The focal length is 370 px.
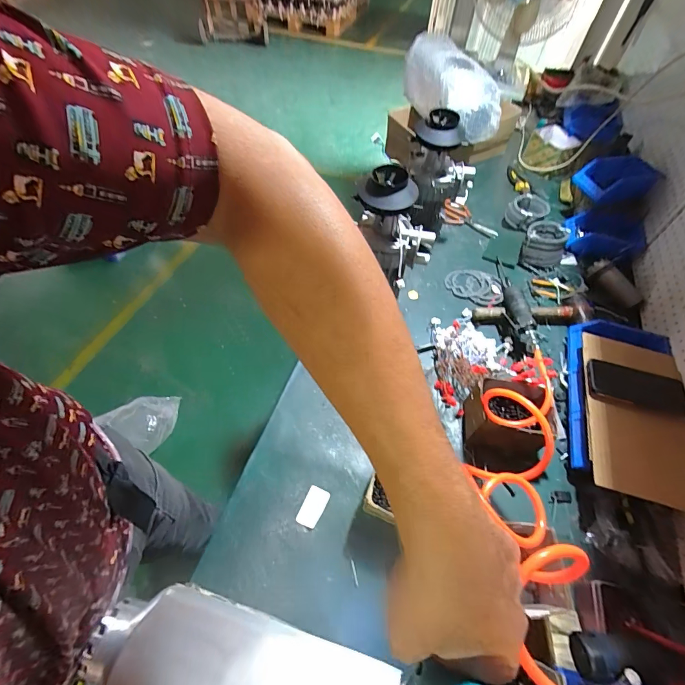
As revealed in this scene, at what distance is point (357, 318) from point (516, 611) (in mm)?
205

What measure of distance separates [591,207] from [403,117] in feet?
2.320

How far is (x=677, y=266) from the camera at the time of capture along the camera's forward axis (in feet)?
2.759

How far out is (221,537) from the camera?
61.2 centimetres

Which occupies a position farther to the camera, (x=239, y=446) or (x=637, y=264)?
(x=239, y=446)

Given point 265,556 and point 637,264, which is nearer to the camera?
point 265,556

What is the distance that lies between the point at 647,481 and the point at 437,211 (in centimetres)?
71.7

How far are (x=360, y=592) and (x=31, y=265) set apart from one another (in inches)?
23.73

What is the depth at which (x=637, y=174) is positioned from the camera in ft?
3.204

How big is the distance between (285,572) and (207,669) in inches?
9.02

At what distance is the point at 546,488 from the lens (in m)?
0.679

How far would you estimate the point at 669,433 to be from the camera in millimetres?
645

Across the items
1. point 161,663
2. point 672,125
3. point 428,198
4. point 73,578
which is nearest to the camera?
point 73,578

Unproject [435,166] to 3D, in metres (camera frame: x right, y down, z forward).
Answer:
(0.223, -0.424, 0.885)

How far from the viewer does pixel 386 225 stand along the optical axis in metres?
0.693

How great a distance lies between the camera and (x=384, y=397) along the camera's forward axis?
0.638 feet

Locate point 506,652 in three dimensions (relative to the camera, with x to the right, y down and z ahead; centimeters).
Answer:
(9.5, 17.9, 21.2)

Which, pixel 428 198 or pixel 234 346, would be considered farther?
pixel 234 346

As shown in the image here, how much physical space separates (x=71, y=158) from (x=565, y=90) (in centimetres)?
195.7

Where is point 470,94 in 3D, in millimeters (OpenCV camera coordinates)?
(384, -742, 1101)

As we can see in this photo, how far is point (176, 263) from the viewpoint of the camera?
1912 millimetres

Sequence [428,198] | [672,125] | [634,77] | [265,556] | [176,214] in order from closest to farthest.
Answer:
[176,214]
[265,556]
[428,198]
[672,125]
[634,77]

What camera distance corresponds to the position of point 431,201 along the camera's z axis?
0.917 metres
